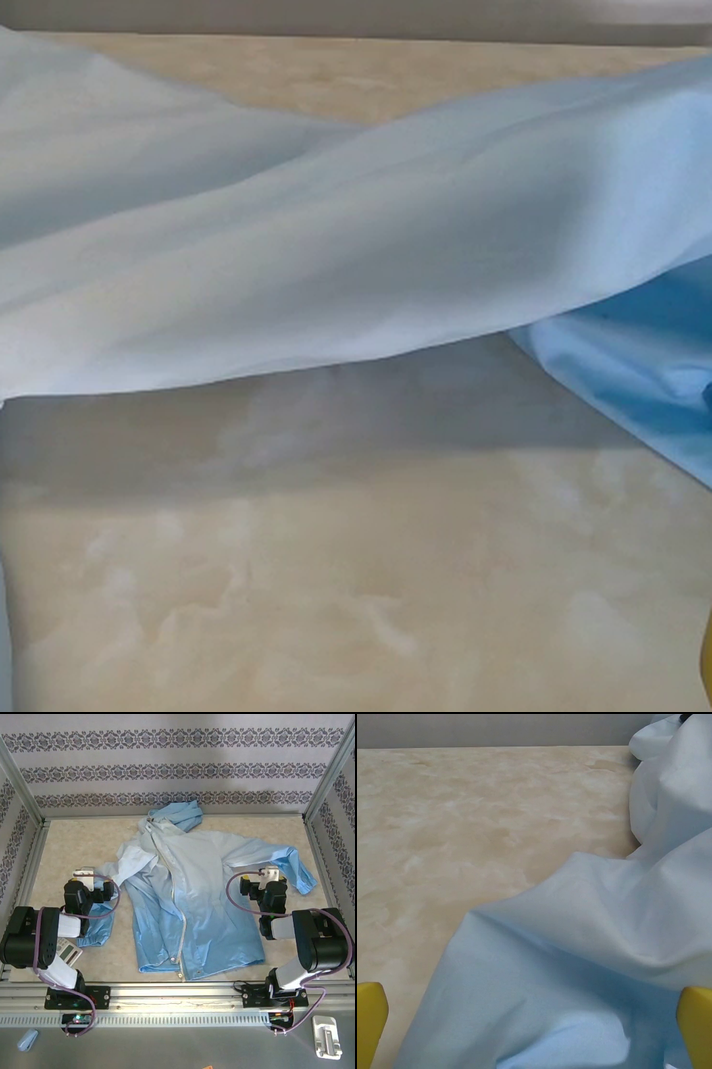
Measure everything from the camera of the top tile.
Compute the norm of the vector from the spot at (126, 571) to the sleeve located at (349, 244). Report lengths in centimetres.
9.6cm
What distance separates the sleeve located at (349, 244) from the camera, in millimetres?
159mm
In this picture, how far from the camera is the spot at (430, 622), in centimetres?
18.0cm
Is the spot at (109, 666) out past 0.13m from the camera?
yes
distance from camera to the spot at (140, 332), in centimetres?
15.8cm
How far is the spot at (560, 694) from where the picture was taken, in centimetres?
17.1cm
